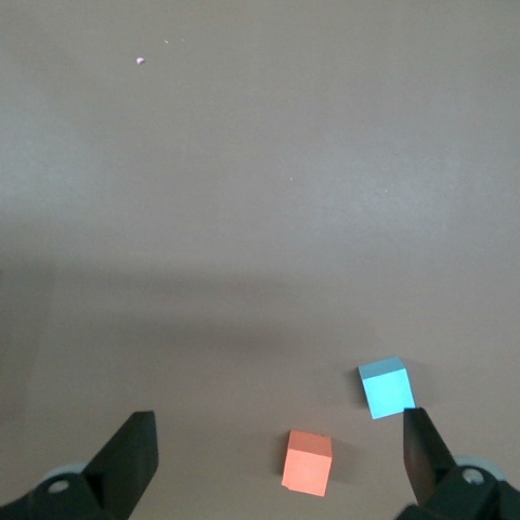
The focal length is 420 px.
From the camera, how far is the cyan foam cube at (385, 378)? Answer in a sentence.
Along the camera's viewing axis, the cyan foam cube at (385, 378) is 56.9 cm out.
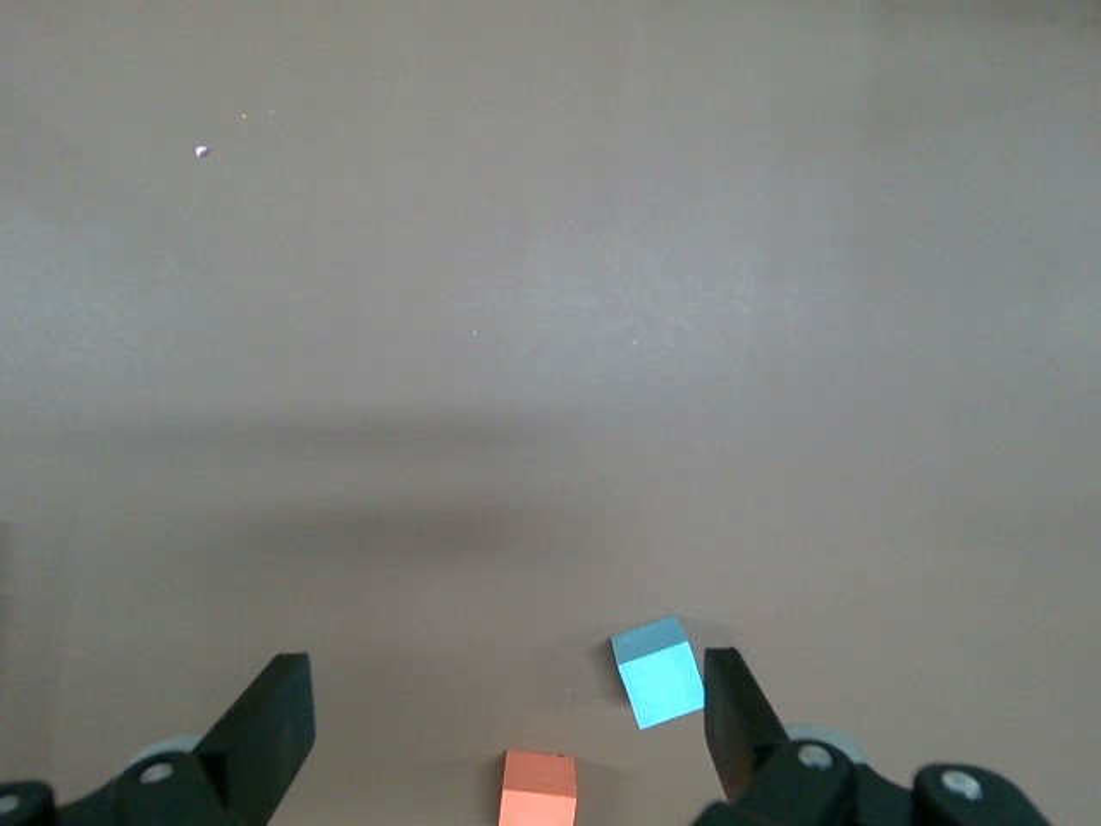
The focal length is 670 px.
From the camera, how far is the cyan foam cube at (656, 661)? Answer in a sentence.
Along the camera's viewing axis, the cyan foam cube at (656, 661) is 53.8 cm out.
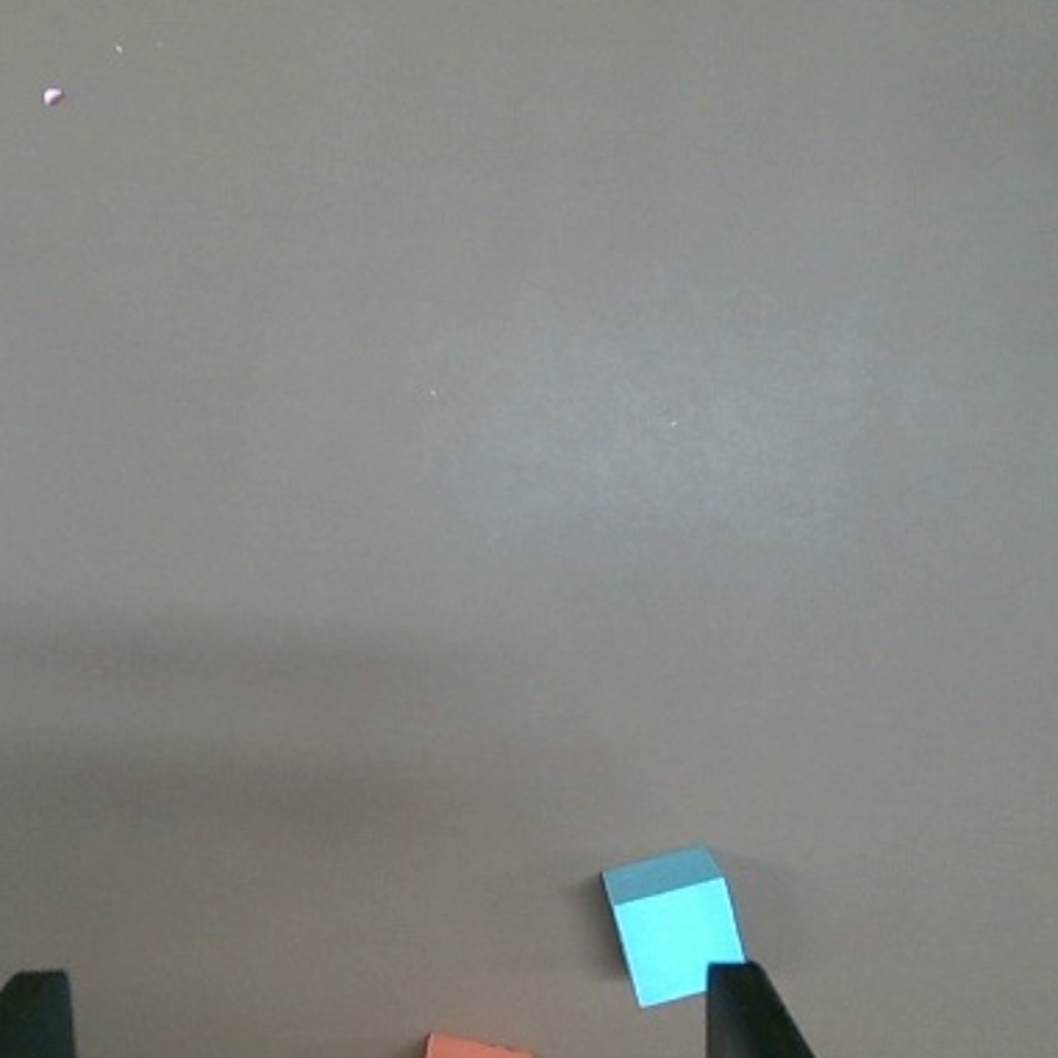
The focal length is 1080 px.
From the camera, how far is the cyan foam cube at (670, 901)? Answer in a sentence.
Along the camera's viewing axis, the cyan foam cube at (670, 901) is 57.0 cm out.
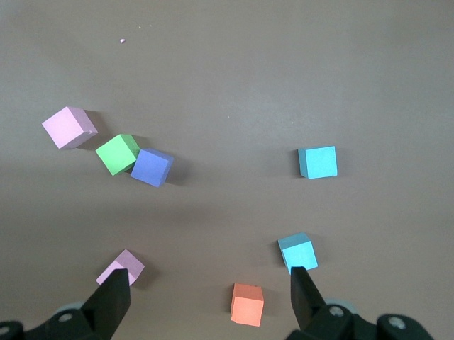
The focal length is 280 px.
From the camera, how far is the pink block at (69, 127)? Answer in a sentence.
Along the camera's viewing axis, the pink block at (69, 127) is 53.1 cm out.
